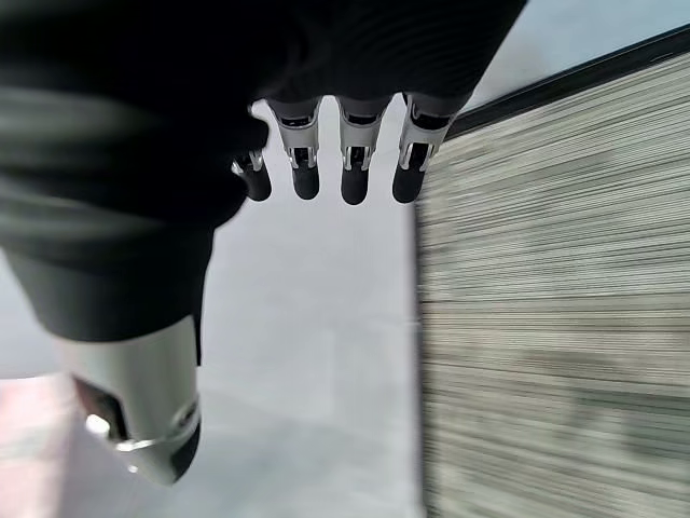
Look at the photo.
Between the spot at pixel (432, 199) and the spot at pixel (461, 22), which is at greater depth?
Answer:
the spot at pixel (432, 199)
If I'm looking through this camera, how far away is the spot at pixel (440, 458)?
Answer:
66.2 centimeters
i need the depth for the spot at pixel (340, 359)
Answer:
53.3 centimeters
